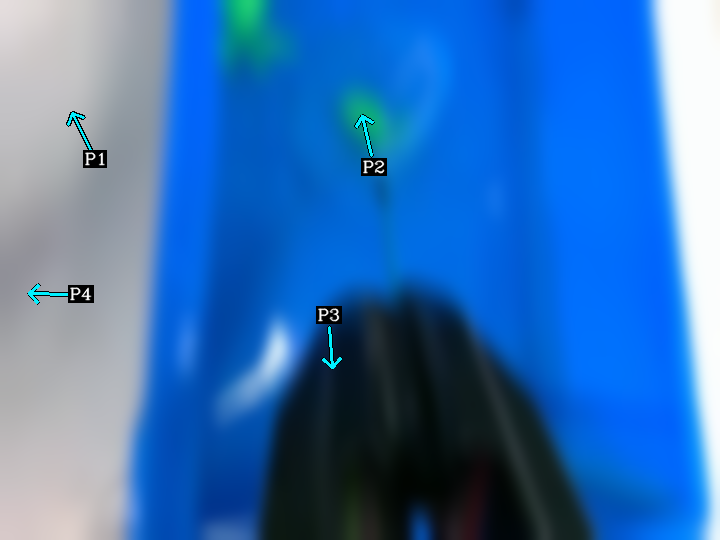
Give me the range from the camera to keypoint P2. 158 mm
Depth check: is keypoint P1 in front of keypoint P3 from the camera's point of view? no
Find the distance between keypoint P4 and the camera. 133 mm
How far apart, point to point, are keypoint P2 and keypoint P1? 97 mm
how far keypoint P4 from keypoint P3 120 mm
